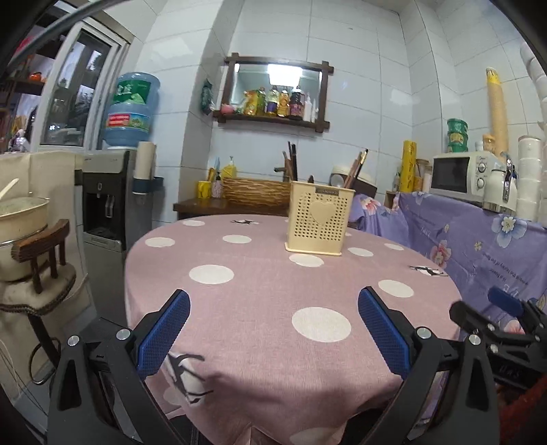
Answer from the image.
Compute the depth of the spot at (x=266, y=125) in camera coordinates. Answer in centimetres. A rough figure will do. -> 127 centimetres
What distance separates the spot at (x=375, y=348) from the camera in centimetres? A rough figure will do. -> 18 centimetres
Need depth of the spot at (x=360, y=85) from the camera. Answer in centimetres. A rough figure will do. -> 117 centimetres
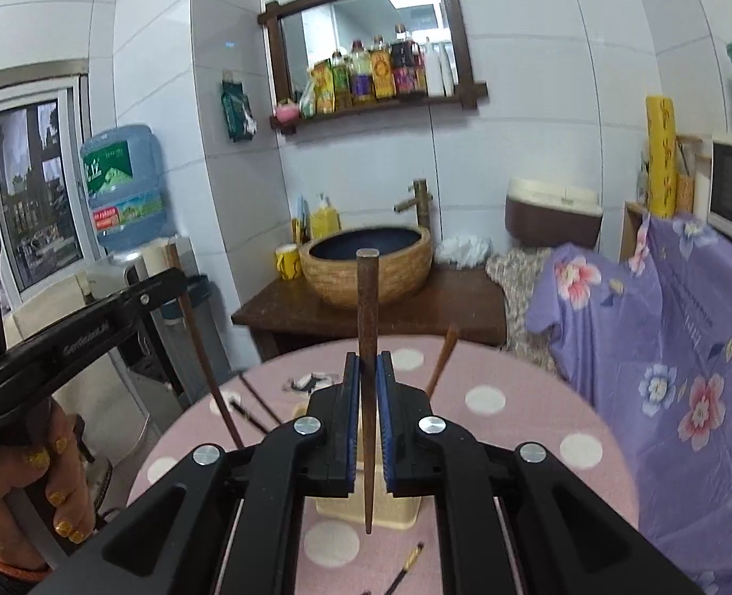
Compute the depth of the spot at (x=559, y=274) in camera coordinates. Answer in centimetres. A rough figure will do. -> 64 centimetres
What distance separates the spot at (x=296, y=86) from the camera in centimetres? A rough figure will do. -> 103 centimetres
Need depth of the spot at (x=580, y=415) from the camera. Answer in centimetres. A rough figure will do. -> 42 centimetres
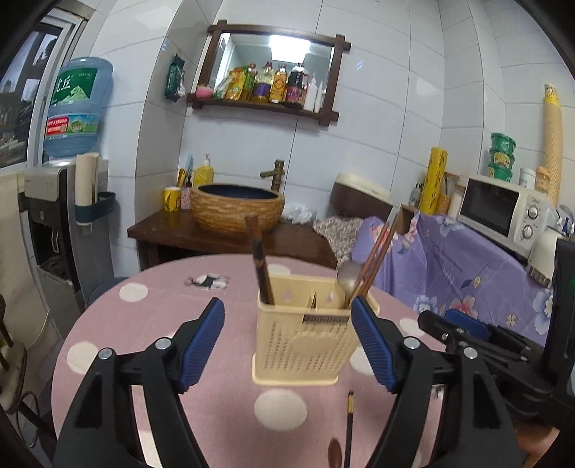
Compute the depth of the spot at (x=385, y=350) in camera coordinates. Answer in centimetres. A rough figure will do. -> 8 centimetres
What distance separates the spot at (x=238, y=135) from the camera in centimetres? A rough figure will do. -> 100 centimetres
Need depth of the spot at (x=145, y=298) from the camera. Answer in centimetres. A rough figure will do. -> 38 centimetres
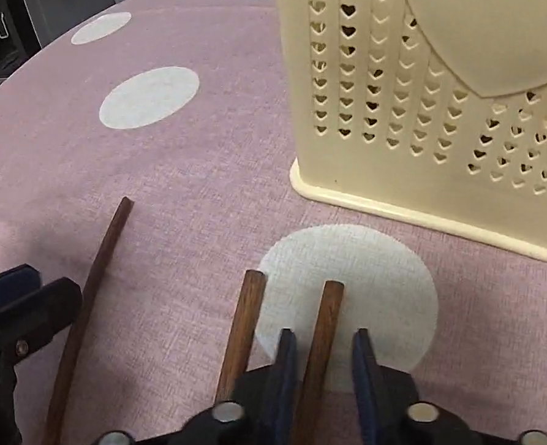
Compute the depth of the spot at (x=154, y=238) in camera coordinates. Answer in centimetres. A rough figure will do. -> 16 centimetres
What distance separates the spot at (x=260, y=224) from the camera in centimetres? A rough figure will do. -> 16 centimetres
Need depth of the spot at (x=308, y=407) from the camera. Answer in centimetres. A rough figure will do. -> 11 centimetres
